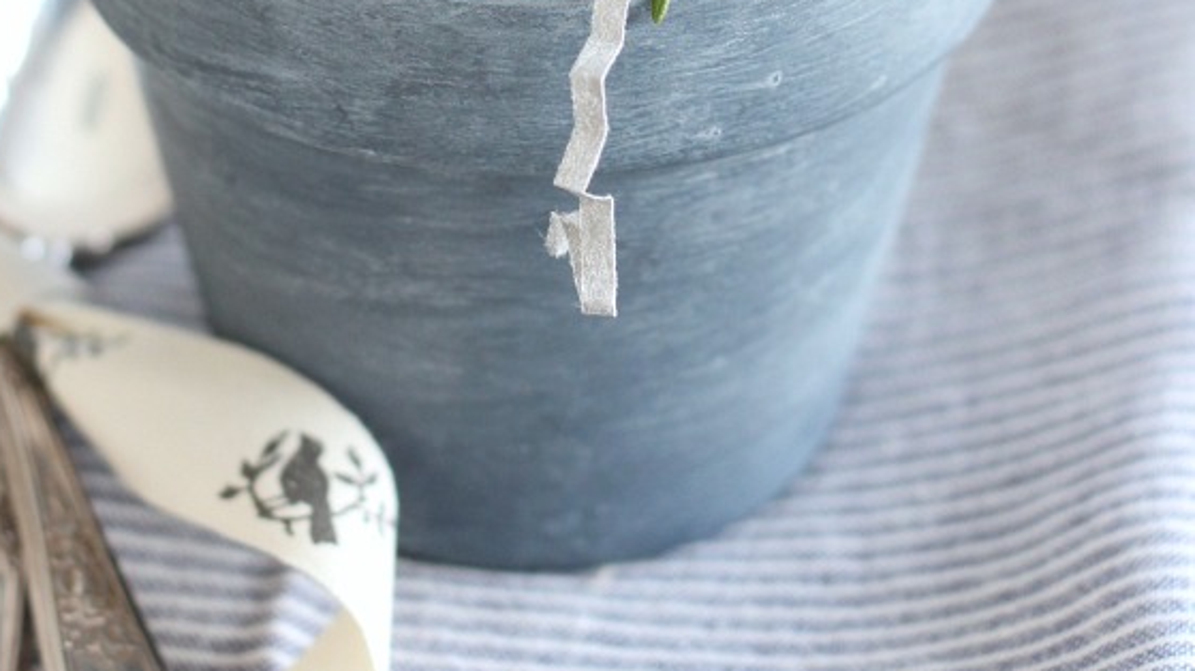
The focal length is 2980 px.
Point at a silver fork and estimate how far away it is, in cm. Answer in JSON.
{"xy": [50, 507], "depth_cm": 35.0}
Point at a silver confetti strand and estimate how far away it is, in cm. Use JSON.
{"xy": [591, 142], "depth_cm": 28.1}
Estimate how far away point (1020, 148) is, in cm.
40.3
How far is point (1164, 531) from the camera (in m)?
0.325
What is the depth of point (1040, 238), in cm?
38.9
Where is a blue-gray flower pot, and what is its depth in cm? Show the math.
Pixel: (458, 193)
Opposite edges: (180, 199), (905, 186)
Apparent size = √((905 - 180)² + (199 - 186)²) = 725 px
Physical size ≈ 7.6 cm
Distance from the camera = focal length · physical size / apparent size = 2980 · 7.6 / 725 = 31.2 cm
